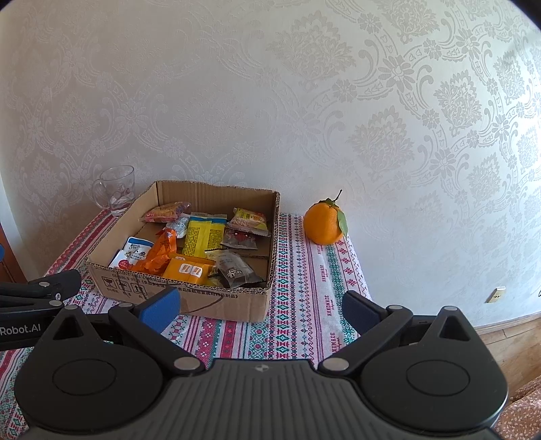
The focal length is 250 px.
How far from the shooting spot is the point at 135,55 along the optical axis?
36.5cm

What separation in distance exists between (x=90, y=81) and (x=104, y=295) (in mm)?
462

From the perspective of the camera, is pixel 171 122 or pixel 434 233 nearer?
pixel 171 122

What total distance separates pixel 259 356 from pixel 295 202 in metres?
0.349

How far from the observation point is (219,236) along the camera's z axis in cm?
42.1

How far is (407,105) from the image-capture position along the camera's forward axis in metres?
0.401

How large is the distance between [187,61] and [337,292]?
49.3cm

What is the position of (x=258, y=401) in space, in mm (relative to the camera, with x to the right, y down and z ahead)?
(-1, 37, 46)

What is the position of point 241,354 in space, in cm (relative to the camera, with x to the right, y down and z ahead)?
(-2.5, 14.8, 28.0)

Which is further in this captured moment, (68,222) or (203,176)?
(68,222)

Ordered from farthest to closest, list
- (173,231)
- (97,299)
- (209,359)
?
(173,231), (97,299), (209,359)

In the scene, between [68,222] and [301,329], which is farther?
[68,222]

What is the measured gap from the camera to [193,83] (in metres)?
0.407

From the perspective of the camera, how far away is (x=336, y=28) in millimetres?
333

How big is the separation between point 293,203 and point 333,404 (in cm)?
51.4

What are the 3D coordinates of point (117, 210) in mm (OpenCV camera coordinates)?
(-318, -47, 487)

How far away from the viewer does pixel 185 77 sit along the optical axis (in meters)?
0.399

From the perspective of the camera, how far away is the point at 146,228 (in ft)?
1.426

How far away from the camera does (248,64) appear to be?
1.265 feet

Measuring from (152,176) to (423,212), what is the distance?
25.69 inches

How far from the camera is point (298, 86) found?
40.6cm

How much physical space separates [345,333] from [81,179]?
0.679 m

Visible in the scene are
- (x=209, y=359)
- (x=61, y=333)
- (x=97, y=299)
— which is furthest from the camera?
(x=97, y=299)
